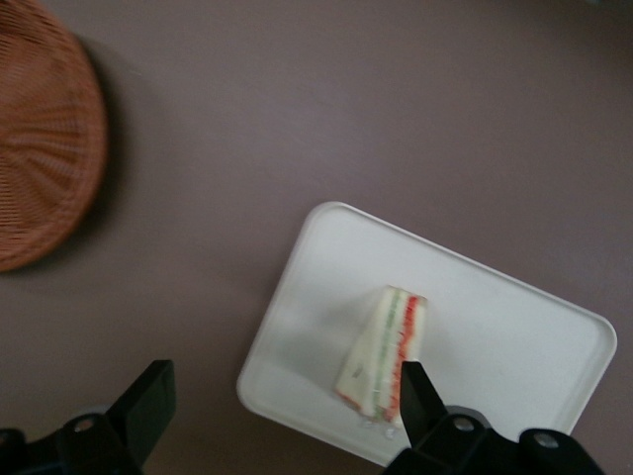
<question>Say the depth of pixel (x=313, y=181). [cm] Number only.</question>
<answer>42.8</answer>
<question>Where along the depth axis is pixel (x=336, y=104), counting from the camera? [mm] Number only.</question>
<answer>419</answer>
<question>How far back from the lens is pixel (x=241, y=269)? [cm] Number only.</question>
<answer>44.0</answer>
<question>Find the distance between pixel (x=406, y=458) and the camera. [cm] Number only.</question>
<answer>8.4</answer>
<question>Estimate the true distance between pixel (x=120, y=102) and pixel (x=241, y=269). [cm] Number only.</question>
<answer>22.9</answer>
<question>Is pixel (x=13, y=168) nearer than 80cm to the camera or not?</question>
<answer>yes</answer>
